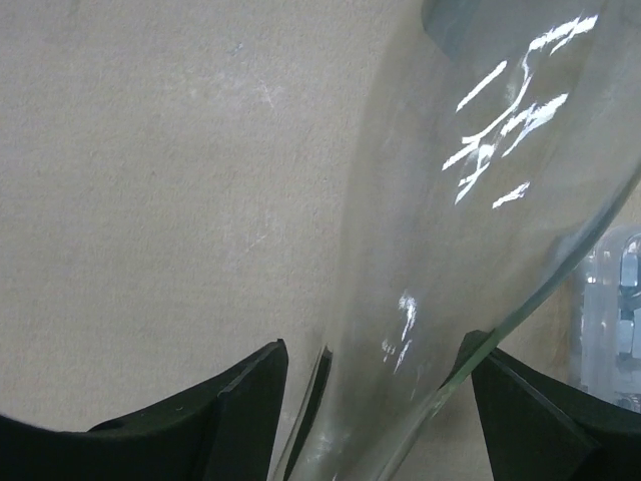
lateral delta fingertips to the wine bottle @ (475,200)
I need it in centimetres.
3.8 centimetres right

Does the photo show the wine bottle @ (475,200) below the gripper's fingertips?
no

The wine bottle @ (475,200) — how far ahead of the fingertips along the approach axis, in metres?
0.053 metres

